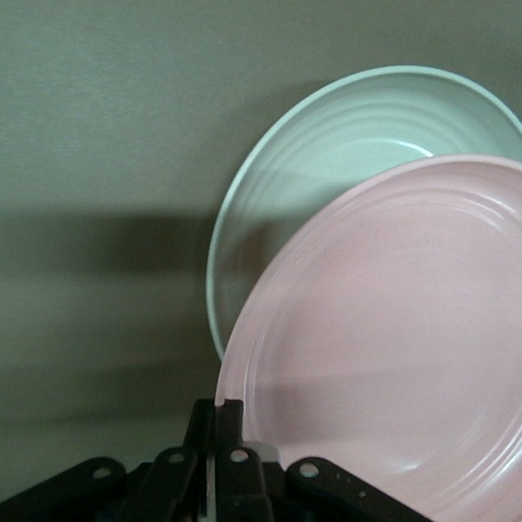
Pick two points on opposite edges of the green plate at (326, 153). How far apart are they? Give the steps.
Real span: about 16.5 cm
Opposite edges: (208, 260), (493, 94)
Span in pixels = sqrt((493 - 208)^2 + (260 - 94)^2) = 330 px
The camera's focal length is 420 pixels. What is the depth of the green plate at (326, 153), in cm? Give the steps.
Depth = focal length * real span / span in pixels = 420 * 16.5 / 330 = 21.0 cm
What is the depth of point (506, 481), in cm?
19.3
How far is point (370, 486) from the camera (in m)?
0.103
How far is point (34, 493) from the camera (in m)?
0.101
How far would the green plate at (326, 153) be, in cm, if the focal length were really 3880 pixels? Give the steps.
Depth = focal length * real span / span in pixels = 3880 * 16.5 / 330 = 194.0 cm
